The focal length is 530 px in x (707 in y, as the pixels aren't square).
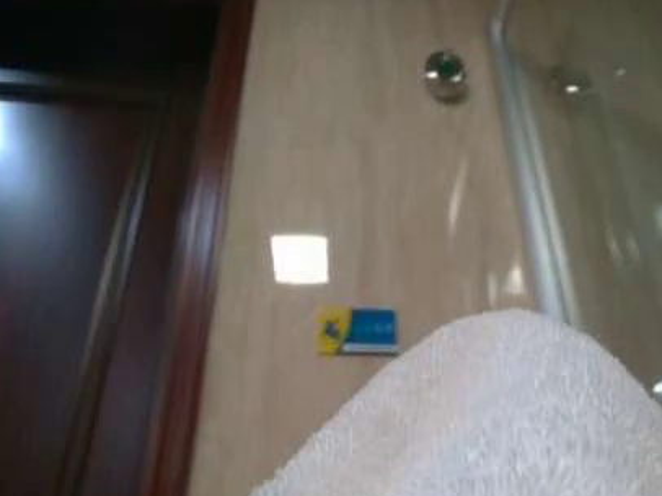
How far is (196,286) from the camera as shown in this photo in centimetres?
81.6

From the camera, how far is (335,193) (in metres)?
0.94

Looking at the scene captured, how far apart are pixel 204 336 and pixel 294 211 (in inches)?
9.17

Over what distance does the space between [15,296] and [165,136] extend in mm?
346

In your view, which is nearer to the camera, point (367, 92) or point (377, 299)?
point (377, 299)

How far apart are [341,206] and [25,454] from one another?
550 millimetres

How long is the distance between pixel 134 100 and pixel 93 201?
8.46 inches

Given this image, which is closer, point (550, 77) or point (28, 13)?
point (550, 77)

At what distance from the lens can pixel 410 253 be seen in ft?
2.86

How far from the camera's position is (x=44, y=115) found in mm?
1133

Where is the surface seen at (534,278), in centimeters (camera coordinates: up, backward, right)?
(-3.6, -83.7, 32.9)

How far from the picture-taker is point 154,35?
1.25 m

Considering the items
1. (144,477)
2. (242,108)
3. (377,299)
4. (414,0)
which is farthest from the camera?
(414,0)

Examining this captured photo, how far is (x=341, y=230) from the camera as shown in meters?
0.89

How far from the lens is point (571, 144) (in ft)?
2.75

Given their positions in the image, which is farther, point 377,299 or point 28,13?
point 28,13

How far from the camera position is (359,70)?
1.11 m

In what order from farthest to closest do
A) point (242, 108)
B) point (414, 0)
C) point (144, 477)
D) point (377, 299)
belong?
1. point (414, 0)
2. point (242, 108)
3. point (377, 299)
4. point (144, 477)

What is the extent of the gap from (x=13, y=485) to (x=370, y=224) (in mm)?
598

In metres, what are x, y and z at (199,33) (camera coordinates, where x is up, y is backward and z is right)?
(0.351, -1.233, -0.285)

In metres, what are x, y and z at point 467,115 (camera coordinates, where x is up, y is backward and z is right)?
(0.196, -1.045, 0.269)

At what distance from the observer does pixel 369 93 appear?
1.07 metres

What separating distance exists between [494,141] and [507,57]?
6.48 inches
